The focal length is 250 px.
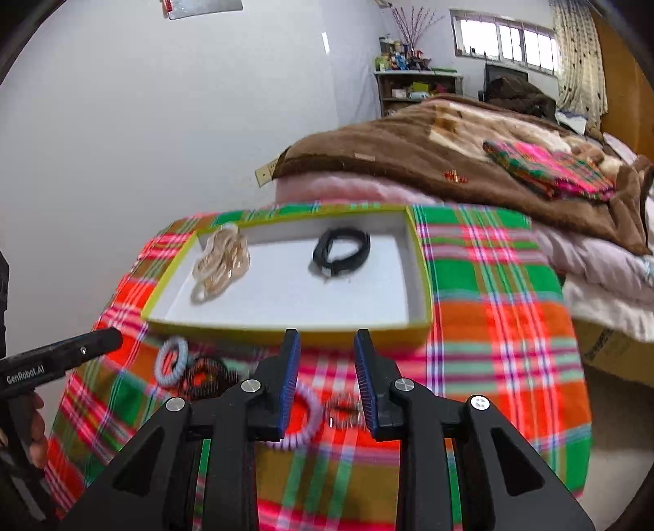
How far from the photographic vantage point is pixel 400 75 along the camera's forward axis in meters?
1.717

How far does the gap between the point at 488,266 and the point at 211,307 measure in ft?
0.964

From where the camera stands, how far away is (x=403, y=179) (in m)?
0.411

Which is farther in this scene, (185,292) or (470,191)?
(470,191)

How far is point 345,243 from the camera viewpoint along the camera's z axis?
0.931 feet

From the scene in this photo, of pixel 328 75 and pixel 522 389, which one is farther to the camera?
pixel 328 75

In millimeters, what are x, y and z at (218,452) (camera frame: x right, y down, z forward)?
(-28, 48, 47)

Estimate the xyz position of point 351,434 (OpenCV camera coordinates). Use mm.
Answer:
(17, 113, 140)

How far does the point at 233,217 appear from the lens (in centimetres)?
37.9

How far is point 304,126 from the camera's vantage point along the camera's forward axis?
131.2cm

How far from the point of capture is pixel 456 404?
0.066 meters

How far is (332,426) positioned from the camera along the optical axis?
0.482ft

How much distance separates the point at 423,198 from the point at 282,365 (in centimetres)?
39.0

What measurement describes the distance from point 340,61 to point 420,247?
1814 millimetres

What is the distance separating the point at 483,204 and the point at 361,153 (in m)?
0.243

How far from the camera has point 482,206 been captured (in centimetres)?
36.3

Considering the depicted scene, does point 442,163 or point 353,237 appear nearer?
point 353,237

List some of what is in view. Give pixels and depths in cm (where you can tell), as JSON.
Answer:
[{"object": "clear-and-gold chain bracelet", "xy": [222, 262]}, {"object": "black band", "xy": [342, 249]}, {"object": "brown blanket", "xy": [429, 155], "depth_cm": 47.7}, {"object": "purple coil tie", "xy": [306, 421]}, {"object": "pale blue coil tie", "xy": [173, 362]}, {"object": "folded plaid cloth", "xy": [548, 167]}]
